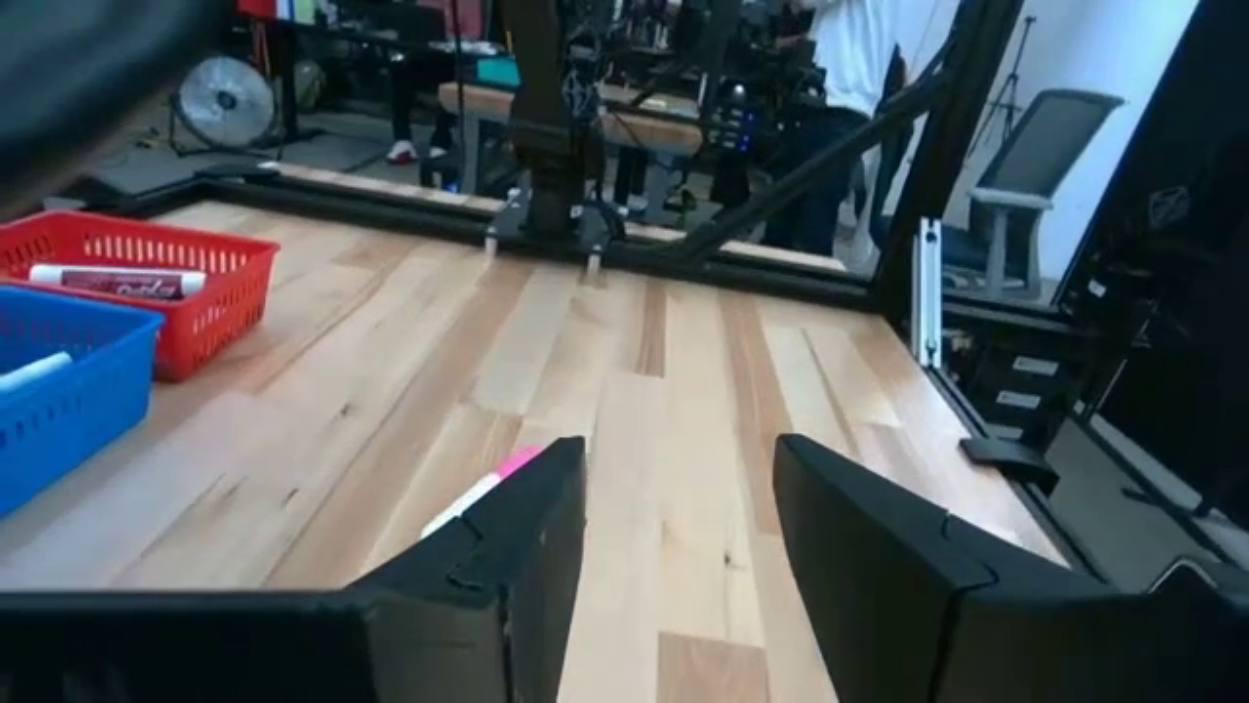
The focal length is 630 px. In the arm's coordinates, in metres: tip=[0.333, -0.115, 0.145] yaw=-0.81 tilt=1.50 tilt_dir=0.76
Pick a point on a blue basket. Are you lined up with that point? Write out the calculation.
Blue basket: at (80, 391)
Where the gripper would land if lowered vertically: below the picture
Error right in the picture ≈ -0.246 m
Error up in the picture ≈ 0.156 m
Picture right, in the arm's axes = (cos(yaw), sin(yaw)) = (cos(-0.81), sin(-0.81)) = (0.689, -0.724)
Picture up, in the arm's axes = (-sin(yaw), cos(yaw)) = (0.724, 0.689)
Move = error right · picture right + error up · picture up = -0.246 · (0.689, -0.724) + 0.156 · (0.724, 0.689) = (-0.057, 0.286) m
Goal = tip + move = (0.333, -0.115) + (-0.057, 0.286) = (0.276, 0.171) m
Length of the move = √((-0.057)² + 0.286²) = 0.292 m
Lined up (within 0.02 m)? 0.292 ≥ 0.02, so no
